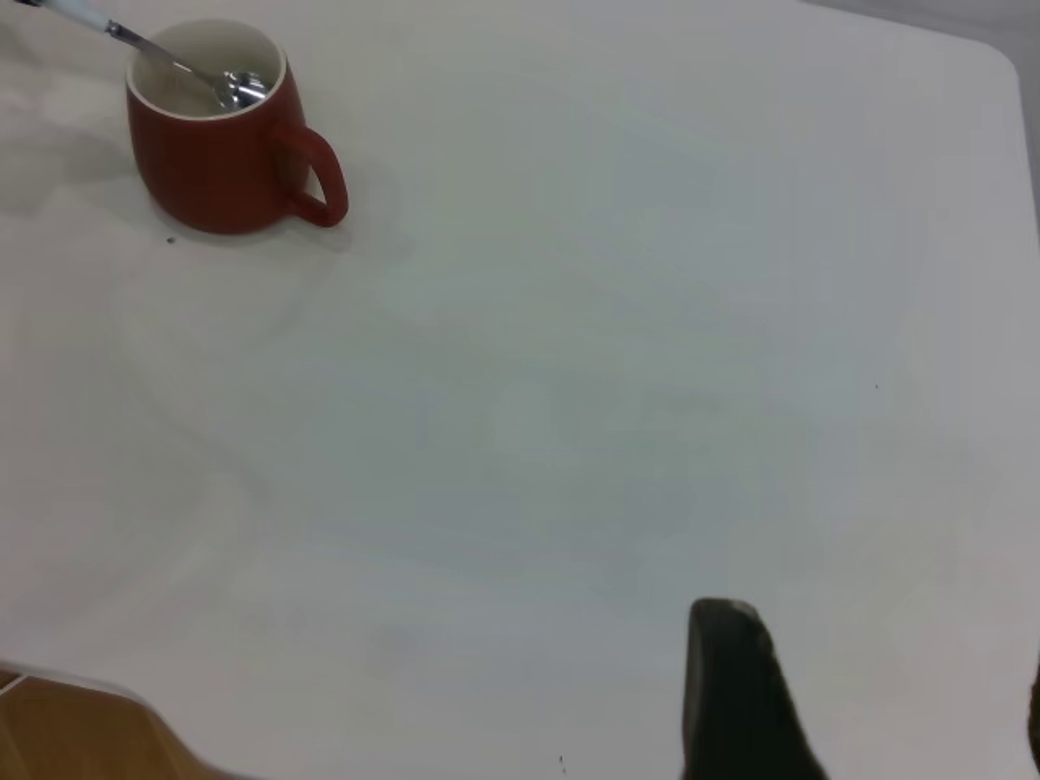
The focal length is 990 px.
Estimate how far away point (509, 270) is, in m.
0.588
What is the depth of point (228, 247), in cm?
57.9
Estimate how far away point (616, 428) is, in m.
0.540
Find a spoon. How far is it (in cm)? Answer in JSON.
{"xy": [236, 90], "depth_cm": 55.8}
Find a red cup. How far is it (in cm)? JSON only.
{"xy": [225, 171], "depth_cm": 53.4}
